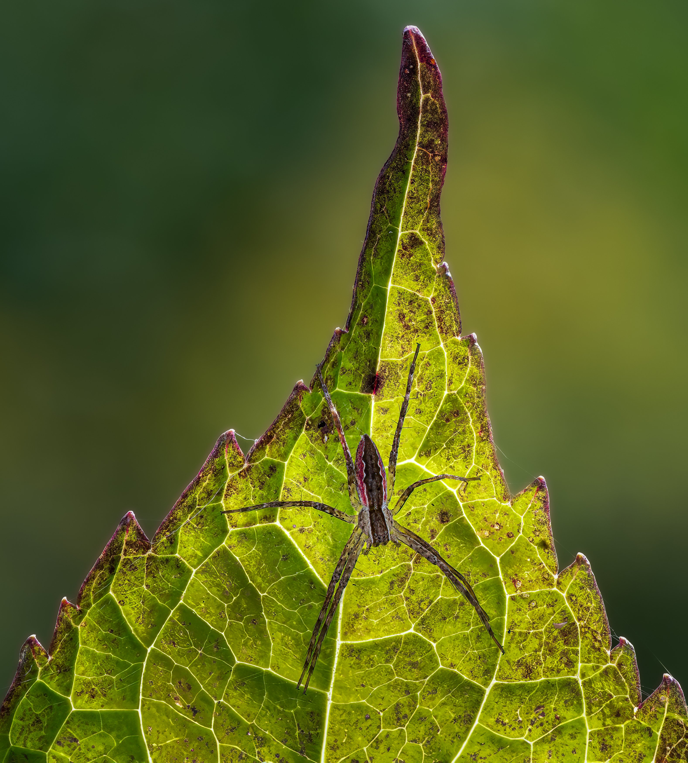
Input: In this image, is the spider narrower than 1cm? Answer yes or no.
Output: no
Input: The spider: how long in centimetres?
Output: Approximately 3.4cm.
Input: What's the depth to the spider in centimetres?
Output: It's about 8.2cm away.
